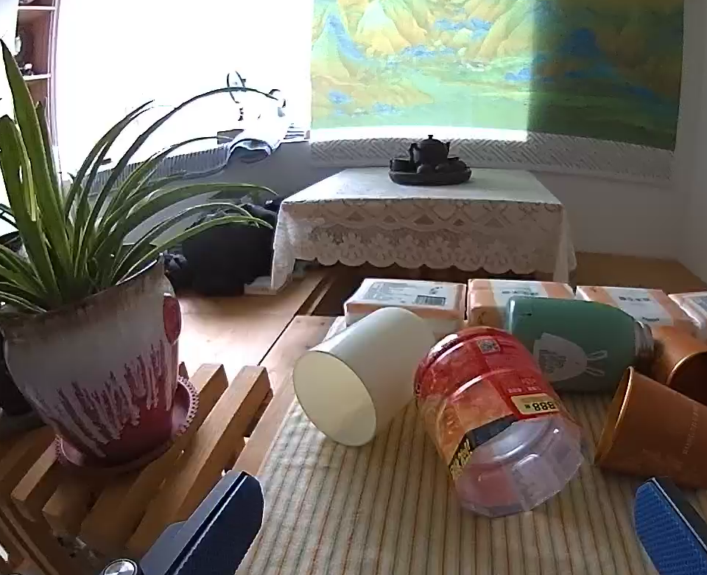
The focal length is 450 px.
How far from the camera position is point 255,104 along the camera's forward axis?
238.2 centimetres

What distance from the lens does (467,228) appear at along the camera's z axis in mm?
1073

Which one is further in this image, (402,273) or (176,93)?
(176,93)

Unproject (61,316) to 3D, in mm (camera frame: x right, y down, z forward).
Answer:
(-199, 12, 259)

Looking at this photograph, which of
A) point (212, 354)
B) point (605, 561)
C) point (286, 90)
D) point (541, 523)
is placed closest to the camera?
point (605, 561)

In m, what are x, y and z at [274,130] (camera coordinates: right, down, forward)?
(-0.359, -0.668, 1.854)

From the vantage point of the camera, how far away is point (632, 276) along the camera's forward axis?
142.0 cm

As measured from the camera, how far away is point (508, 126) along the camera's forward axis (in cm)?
159.8

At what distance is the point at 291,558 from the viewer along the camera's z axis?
0.23 m

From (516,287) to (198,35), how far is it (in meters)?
2.51

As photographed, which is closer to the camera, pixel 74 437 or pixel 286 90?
pixel 74 437

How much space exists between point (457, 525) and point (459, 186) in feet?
3.58

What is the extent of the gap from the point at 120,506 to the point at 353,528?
193mm

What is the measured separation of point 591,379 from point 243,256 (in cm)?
124.2

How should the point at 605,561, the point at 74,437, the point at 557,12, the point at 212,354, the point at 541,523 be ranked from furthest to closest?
the point at 557,12 → the point at 212,354 → the point at 74,437 → the point at 541,523 → the point at 605,561

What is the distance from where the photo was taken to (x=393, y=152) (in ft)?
5.67

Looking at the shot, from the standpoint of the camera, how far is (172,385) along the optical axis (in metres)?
0.35

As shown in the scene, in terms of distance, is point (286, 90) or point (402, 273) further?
point (286, 90)

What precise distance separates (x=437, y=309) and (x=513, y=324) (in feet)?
0.31

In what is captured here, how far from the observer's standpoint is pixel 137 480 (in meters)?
0.32

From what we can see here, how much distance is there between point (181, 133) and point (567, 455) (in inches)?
94.58

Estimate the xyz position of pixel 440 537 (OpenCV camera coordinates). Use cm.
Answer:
(4.5, 14.4, 23.0)

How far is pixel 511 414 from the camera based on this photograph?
0.693 ft
